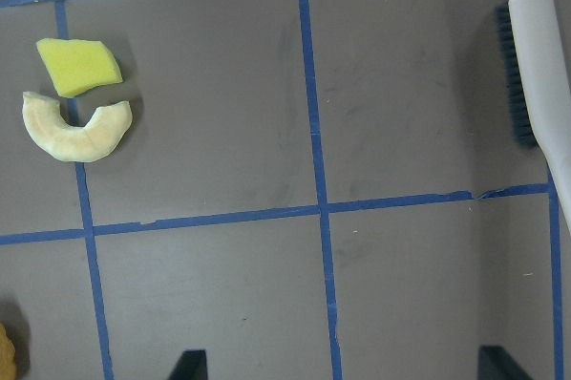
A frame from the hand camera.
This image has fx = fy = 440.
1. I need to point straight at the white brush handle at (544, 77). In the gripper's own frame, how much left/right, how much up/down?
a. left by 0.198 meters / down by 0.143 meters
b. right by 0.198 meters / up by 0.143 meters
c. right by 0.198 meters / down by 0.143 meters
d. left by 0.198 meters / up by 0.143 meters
b. right by 0.198 meters / up by 0.143 meters
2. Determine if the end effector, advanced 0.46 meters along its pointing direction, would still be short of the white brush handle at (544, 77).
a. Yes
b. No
b. No
